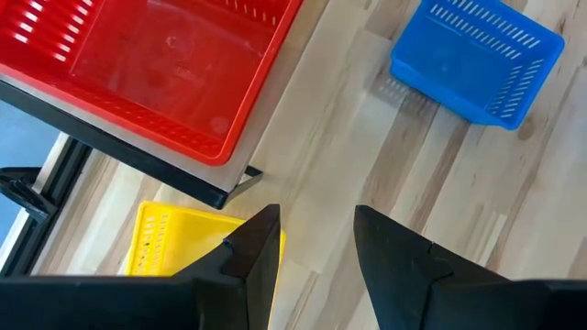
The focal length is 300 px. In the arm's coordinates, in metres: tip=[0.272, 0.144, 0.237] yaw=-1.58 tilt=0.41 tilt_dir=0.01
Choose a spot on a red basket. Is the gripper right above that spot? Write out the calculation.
Red basket: pixel (158, 63)
Spot straight below the gripper: (306, 196)
Gap right in the picture ≈ -0.113 m
Gap up in the picture ≈ 0.102 m
Picture right, in the arm's axes = (cos(yaw), sin(yaw)) = (cos(-1.58), sin(-1.58)) = (-0.009, -1.000)
Picture up, in the arm's axes = (-sin(yaw), cos(yaw)) = (1.000, -0.009)
Move = gap right * picture right + gap up * picture up = -0.113 * (-0.009, -1.000) + 0.102 * (1.000, -0.009) = (0.103, 0.112) m
Goal = tip + move = (0.272, 0.144) + (0.103, 0.112) = (0.375, 0.256) m
Distance to move = sqrt(0.103^2 + 0.112^2) = 0.152 m
Lined up (within 0.02 m)? 0.152 >= 0.02, so no
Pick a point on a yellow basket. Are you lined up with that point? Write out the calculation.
Yellow basket: pixel (180, 233)
Spot straight below the gripper: (306, 196)
Gap right in the picture ≈ -0.155 m
Gap up in the picture ≈ -0.044 m
Picture right, in the arm's axes = (cos(yaw), sin(yaw)) = (cos(-1.58), sin(-1.58)) = (-0.009, -1.000)
Picture up, in the arm's axes = (-sin(yaw), cos(yaw)) = (1.000, -0.009)
Move = gap right * picture right + gap up * picture up = -0.155 * (-0.009, -1.000) + (-0.044) * (1.000, -0.009) = (-0.043, 0.155) m
Goal = tip + move = (0.272, 0.144) + (-0.043, 0.155) = (0.229, 0.299) m
Distance to move = sqrt((-0.043)^2 + 0.155^2) = 0.161 m
Lined up (within 0.02 m)? 0.161 >= 0.02, so no
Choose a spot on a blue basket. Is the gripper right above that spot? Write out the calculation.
Blue basket: pixel (475, 54)
Spot straight below the gripper: (306, 196)
Gap right in the picture ≈ 0.212 m
Gap up in the picture ≈ 0.176 m
Picture right, in the arm's axes = (cos(yaw), sin(yaw)) = (cos(-1.58), sin(-1.58)) = (-0.009, -1.000)
Picture up, in the arm's axes = (-sin(yaw), cos(yaw)) = (1.000, -0.009)
Move = gap right * picture right + gap up * picture up = 0.212 * (-0.009, -1.000) + 0.176 * (1.000, -0.009) = (0.174, -0.214) m
Goal = tip + move = (0.272, 0.144) + (0.174, -0.214) = (0.446, -0.070) m
Distance to move = sqrt(0.174^2 + (-0.214)^2) = 0.276 m
Lined up (within 0.02 m)? 0.276 >= 0.02, so no
